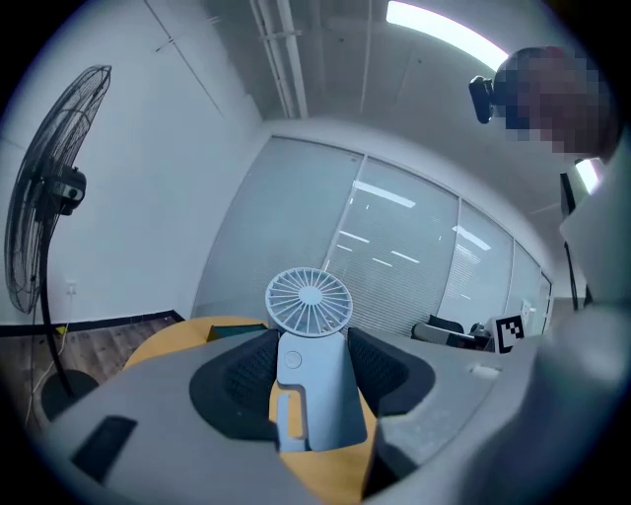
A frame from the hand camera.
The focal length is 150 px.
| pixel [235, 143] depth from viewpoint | 1.360 meters |
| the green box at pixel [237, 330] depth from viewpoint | 0.512 meters |
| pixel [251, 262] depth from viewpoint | 1.305 meters |
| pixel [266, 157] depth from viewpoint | 1.479 meters |
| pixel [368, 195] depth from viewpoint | 1.298 meters |
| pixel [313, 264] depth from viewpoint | 1.248 meters |
